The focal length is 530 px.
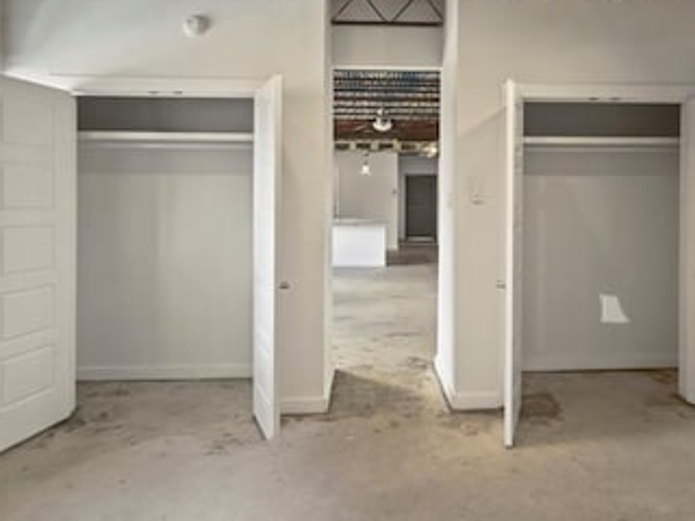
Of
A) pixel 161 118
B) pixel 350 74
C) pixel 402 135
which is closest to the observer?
pixel 161 118

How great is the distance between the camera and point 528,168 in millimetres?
4546

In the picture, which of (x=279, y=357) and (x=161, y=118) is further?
(x=161, y=118)

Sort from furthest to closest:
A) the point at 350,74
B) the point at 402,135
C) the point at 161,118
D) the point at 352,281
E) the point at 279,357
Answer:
1. the point at 402,135
2. the point at 352,281
3. the point at 350,74
4. the point at 161,118
5. the point at 279,357

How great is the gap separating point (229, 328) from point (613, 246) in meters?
3.43

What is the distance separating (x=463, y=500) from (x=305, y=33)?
10.2ft

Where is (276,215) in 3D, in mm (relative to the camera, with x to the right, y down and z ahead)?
(-424, -294, 3301)

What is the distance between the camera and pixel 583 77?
378 cm

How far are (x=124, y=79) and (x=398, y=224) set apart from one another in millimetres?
12309

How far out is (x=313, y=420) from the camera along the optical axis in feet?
12.6

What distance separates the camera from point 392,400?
417 cm

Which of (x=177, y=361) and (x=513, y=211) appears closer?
(x=513, y=211)

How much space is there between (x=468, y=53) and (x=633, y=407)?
9.46 feet

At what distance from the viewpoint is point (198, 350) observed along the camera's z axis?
466 centimetres

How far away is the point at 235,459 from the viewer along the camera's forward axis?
3.32 meters

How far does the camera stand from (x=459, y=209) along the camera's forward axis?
3862mm

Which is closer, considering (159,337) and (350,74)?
(159,337)

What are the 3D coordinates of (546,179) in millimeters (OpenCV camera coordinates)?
(1768, -738, 4564)

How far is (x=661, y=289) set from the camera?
4.66 meters

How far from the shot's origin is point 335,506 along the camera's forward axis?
2809 millimetres

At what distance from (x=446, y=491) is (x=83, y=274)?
3.31m

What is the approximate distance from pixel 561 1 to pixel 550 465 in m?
3.19

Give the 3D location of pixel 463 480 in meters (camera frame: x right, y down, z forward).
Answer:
(0.65, 1.19, 3.04)
